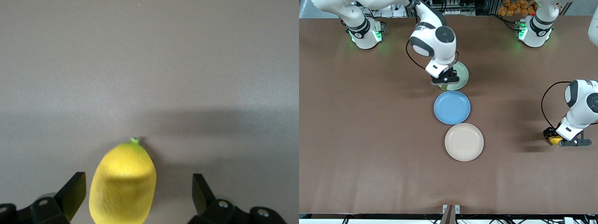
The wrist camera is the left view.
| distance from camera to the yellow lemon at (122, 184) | 159 mm |
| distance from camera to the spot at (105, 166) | 174 mm |
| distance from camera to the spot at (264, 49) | 204 mm |
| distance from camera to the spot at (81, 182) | 144 mm |
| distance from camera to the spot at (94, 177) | 175 mm |
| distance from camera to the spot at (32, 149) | 219 mm |
